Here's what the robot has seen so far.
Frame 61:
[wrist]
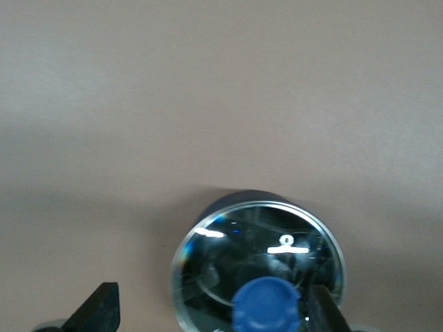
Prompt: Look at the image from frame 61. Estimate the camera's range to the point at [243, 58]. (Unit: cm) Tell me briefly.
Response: That's 37.3 cm.

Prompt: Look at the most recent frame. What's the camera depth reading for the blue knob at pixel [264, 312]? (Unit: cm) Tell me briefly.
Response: Looks like 26.4 cm.

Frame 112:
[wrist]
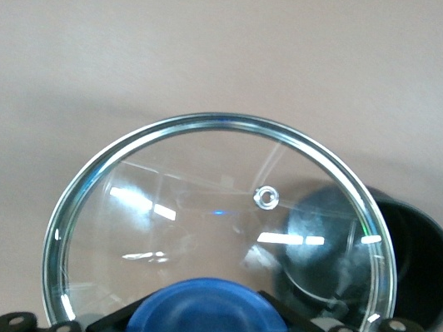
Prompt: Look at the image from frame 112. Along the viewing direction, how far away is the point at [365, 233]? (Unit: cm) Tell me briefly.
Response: It's 15.7 cm away.

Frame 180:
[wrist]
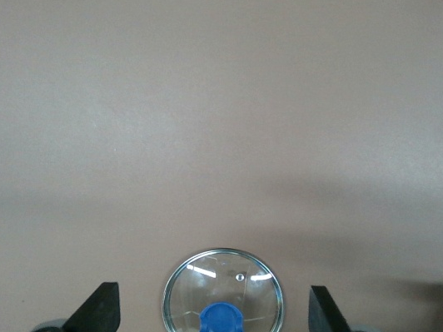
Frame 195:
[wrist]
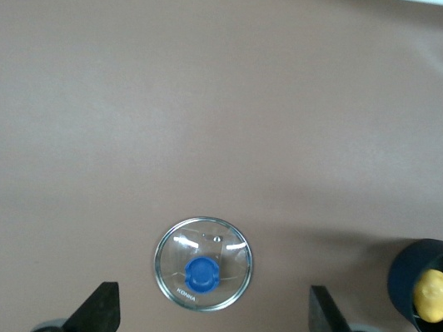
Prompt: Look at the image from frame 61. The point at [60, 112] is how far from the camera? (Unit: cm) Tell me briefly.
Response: 37.5 cm from the camera.

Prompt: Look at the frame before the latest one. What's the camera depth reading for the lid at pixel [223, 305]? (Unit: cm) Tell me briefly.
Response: 40.2 cm, roughly.

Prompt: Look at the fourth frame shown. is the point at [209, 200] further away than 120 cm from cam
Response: No

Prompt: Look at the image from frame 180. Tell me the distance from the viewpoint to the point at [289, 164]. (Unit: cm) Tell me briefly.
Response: About 44.5 cm.

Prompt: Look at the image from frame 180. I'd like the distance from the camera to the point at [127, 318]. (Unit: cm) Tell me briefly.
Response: Its depth is about 45.9 cm.

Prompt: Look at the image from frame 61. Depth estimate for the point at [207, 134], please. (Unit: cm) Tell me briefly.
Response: 38.0 cm or so.

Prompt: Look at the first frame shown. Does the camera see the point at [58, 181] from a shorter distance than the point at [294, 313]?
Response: No

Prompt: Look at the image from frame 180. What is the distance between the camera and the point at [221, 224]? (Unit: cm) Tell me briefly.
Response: Roughly 45.1 cm.

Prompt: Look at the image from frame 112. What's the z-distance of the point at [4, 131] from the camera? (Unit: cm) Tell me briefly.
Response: 40.5 cm, roughly.

